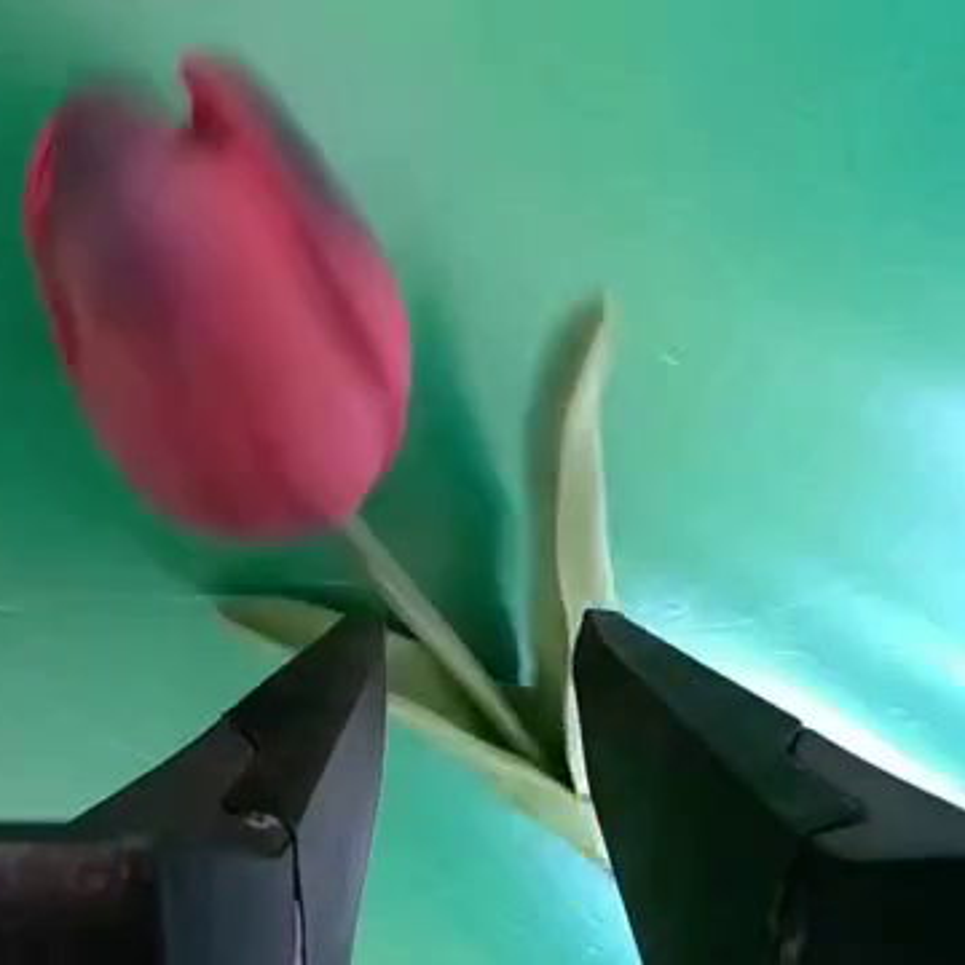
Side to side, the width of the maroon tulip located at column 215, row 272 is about 1.5 in.
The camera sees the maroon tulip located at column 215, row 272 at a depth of 3.6 in.
